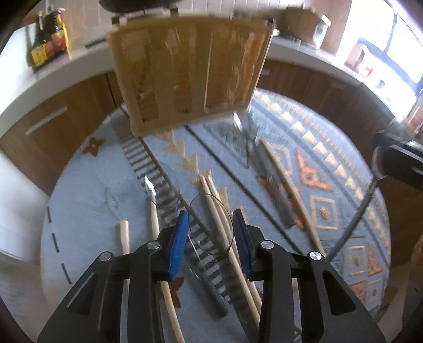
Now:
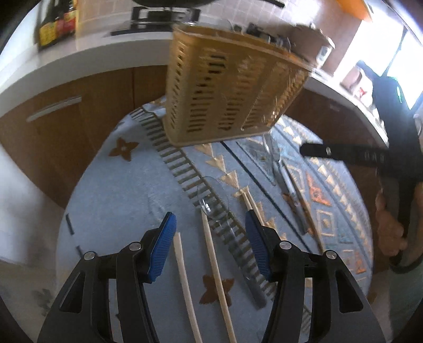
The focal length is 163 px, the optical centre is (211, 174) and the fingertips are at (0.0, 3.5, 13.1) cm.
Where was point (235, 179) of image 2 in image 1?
[195, 163]
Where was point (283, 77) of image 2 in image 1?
[232, 44]
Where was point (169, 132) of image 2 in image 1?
[131, 124]
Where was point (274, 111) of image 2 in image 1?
[240, 84]
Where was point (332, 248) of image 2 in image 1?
[333, 244]
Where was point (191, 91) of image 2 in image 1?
[128, 79]
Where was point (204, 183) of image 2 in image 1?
[158, 170]
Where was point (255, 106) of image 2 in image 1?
[211, 82]
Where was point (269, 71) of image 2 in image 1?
[208, 39]
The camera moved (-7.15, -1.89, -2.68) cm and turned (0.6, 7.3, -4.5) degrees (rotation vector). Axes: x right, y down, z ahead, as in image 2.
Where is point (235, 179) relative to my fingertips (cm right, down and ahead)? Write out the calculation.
Match in image 1: (195, 163)
Lens distortion: small
With the camera's turn undone = (195, 163) rotated by (-0.6, -7.3, 4.5) degrees = (175, 162)
Shift in x = 175 - 235 = -60 px
Pixels from centre = 175 - 211 = -36 px
Depth = (focal length * move right - pixels from centre * move ahead) / shift = (163 * (-7.15) - (-36) * (-2.68)) / (-60) = (-1165.45 - 96.48) / (-60) = -1261.93 / (-60) = 21.0 cm
Right of the camera = (x - centre x) * depth / focal length = (235 - 211) * 21.0 / 163 = 3.1 cm
Down from the camera = (y - centre y) * depth / focal length = (179 - 174) * 21.0 / 163 = 0.6 cm
From the fingertips = (right, down, depth) - fingertips = (3.1, 0.6, 21.0) - (0.0, 3.5, 13.1) = (3.1, -2.9, 7.9) cm
Between the fingers? no
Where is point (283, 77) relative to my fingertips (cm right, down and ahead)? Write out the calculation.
Match in image 1: (232, 44)
Lens distortion: too large to triangulate
Depth: about 15.8 cm
Right of the camera: about 8.8 cm
Down from the camera: about -11.9 cm
From the fingertips = (right, down, depth) - fingertips = (8.8, -11.9, 15.8) - (0.0, 3.5, 13.1) = (8.8, -15.4, 2.7) cm
Between the fingers? no
